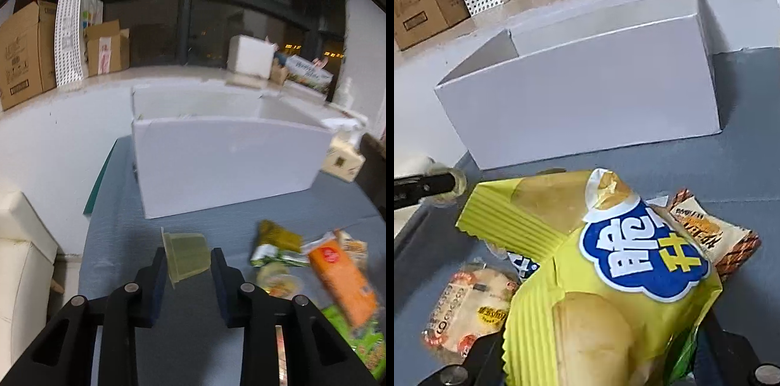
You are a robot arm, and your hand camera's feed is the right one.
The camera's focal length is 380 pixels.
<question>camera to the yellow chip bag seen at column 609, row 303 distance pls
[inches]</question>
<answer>3.6 in</answer>
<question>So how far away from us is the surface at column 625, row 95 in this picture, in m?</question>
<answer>0.341 m</answer>
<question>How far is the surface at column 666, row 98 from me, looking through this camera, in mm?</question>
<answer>332 mm</answer>
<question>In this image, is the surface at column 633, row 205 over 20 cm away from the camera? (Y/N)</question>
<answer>N</answer>
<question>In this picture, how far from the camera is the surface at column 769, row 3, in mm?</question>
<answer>410 mm</answer>
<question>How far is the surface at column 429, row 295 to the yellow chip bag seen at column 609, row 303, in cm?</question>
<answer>26.9 cm</answer>
